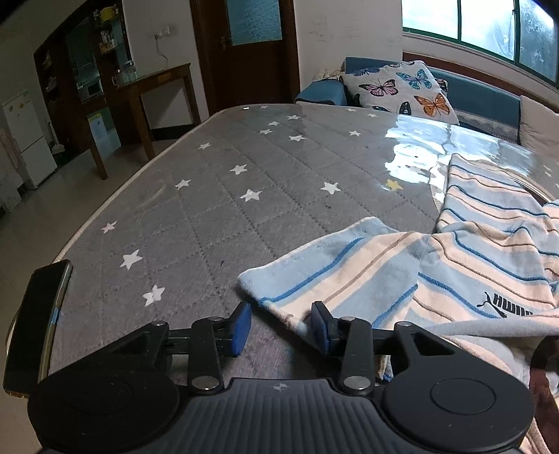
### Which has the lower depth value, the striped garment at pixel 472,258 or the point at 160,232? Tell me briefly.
The nearer one is the striped garment at pixel 472,258.

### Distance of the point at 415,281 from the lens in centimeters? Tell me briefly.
It's roughly 17.3 cm from the lens.

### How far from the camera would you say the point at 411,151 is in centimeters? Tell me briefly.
Maybe 34.6 cm.

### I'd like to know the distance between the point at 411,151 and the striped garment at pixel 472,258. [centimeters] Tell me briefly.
The distance is about 22.6 cm.

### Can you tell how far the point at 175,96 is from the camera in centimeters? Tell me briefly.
Roughly 203.7 cm.

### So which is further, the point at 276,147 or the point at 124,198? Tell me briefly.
The point at 276,147 is deeper.

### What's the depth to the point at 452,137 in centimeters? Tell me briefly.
The point at 452,137 sits about 39.8 cm away.

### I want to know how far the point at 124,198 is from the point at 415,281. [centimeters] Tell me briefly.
About 36.6 cm, straight-line.

